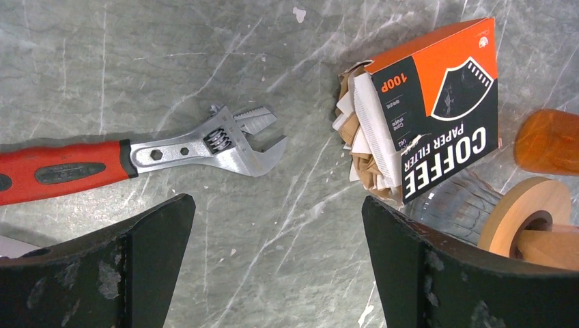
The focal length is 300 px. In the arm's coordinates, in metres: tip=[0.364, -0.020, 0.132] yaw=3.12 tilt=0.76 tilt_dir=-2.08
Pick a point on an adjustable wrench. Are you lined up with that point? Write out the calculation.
Adjustable wrench: pixel (45, 172)
Where the gripper would land, going straight down: (230, 159)
Gap right in the picture: about -0.125 m
Gap up in the picture: about 0.001 m
Picture right, in the arm's axes = (cos(yaw), sin(yaw)) = (cos(3.12), sin(3.12)) = (-1.000, 0.022)
Picture up, in the arm's axes = (-sin(yaw), cos(yaw)) = (-0.022, -1.000)
Move = gap right * picture right + gap up * picture up = -0.125 * (-1.000, 0.022) + 0.001 * (-0.022, -1.000) = (0.125, -0.004) m
New position = tip + move = (0.364, -0.020) + (0.125, -0.004) = (0.489, -0.024) m
Distance to move = sqrt(0.125^2 + (-0.004)^2) = 0.125 m
Lined up (within 0.02 m)? 0.125 >= 0.02, so no
